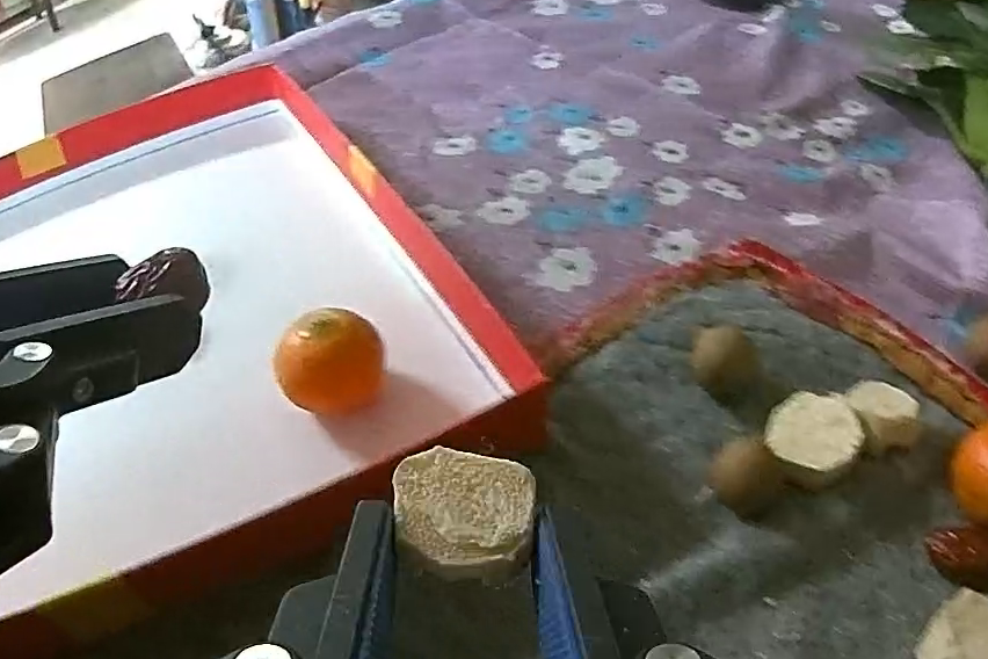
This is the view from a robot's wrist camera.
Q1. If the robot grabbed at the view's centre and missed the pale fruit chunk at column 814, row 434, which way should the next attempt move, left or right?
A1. right

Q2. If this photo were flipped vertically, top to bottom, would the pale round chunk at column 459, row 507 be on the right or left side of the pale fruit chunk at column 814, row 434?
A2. left

